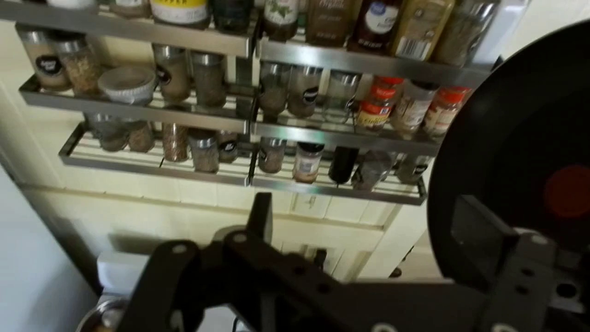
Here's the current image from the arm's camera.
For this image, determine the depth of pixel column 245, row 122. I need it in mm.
465 millimeters
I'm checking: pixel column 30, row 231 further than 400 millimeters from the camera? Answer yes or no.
Yes
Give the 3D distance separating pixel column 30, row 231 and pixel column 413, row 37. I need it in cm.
79.0 centimeters
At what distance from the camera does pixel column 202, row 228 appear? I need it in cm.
81.1 centimeters
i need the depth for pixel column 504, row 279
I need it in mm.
89 millimeters
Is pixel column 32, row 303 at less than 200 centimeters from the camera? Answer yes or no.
Yes
